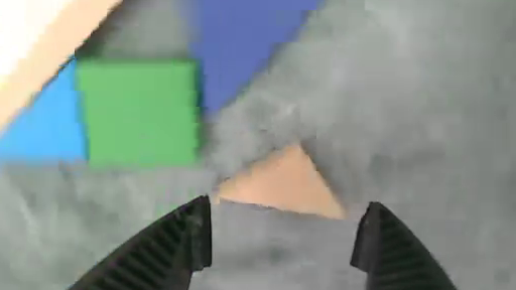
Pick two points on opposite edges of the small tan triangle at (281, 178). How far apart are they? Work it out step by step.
True span ≈ 2.3 cm
Opposite edges: (278, 210), (286, 146)
Span in pixels = √((286 - 278)² + (210 - 146)²) = 64 px
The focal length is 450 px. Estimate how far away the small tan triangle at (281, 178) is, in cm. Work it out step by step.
Distance from the camera = focal length · true span / span in pixels = 450 · 2.3 / 64 = 16.2 cm
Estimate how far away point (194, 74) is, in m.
0.139
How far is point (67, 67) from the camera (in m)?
0.138
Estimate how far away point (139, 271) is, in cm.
9.7
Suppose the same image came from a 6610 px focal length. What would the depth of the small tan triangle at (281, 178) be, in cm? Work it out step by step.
Distance from the camera = focal length · true span / span in pixels = 6610 · 2.3 / 64 = 237.5 cm
